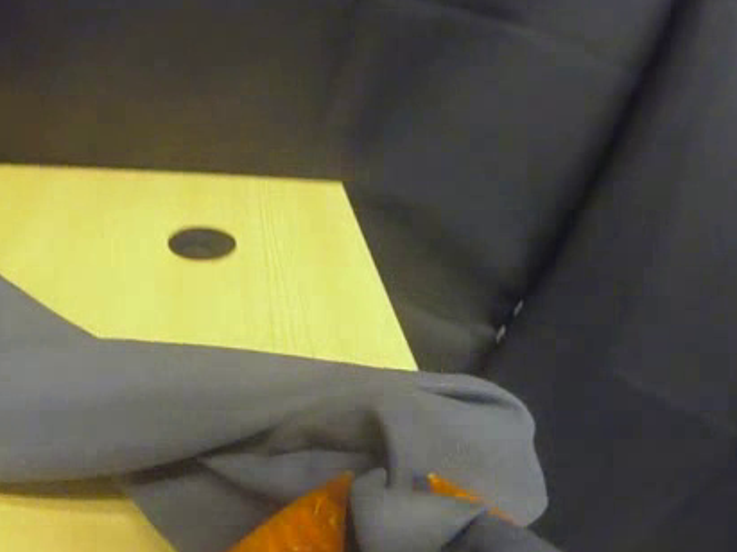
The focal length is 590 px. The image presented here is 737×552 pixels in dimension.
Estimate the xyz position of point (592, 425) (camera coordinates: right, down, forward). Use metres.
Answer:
(0.216, 0.168, 0.513)

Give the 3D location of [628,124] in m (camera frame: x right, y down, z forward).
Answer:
(0.239, -0.155, 0.472)

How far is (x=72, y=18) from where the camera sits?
0.373 m

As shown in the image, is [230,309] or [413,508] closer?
[413,508]

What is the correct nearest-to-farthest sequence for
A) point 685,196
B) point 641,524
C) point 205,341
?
point 205,341 < point 685,196 < point 641,524

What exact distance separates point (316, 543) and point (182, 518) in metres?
0.110

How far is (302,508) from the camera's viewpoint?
12.2 centimetres

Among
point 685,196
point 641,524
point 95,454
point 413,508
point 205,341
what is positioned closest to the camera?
point 413,508

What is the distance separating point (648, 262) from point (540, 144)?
163 millimetres

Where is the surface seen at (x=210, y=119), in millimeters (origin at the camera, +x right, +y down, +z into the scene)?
(-141, -156, 480)

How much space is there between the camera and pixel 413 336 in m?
0.622

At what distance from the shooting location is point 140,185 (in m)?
0.479

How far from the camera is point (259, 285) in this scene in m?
0.385

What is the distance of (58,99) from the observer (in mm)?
427

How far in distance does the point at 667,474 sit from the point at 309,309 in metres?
0.392

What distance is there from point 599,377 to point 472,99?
1.039ft

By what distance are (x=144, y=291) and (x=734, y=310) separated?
0.459 meters

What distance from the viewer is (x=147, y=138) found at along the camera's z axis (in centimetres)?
48.2

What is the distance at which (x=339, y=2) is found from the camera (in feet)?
1.368

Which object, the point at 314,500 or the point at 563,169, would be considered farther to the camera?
the point at 563,169

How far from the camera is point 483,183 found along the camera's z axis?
540mm

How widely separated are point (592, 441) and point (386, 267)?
29.2 cm

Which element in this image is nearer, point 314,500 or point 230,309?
point 314,500
